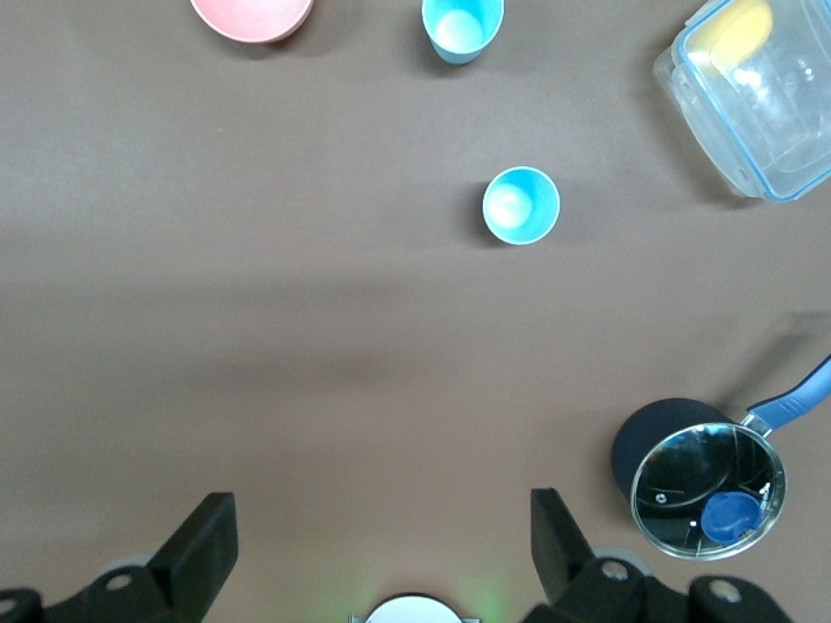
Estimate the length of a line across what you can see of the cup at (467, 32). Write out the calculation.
Actual size ≈ 7.1 cm
Edge pixels: (427, 32), (496, 32)
Size in the image = 496 - 427 = 69 px
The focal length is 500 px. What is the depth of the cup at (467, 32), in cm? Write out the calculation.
Distance = focal length × actual size / size in the image = 500 × 7.1 / 69 = 51.4 cm
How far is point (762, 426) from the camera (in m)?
0.558
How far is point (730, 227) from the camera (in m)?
0.576
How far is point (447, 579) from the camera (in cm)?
69.5
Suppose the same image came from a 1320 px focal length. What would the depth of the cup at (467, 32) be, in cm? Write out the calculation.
Distance = focal length × actual size / size in the image = 1320 × 7.1 / 69 = 135.8 cm
